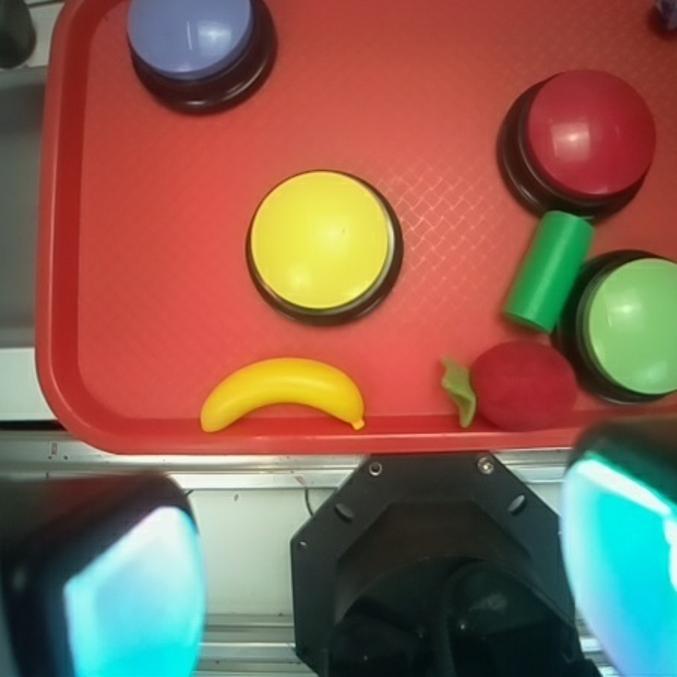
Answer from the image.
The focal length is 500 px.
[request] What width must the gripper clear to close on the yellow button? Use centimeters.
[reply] ~7 cm
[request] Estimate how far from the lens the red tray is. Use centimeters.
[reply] ~29 cm
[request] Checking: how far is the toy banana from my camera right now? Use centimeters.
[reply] ~26 cm
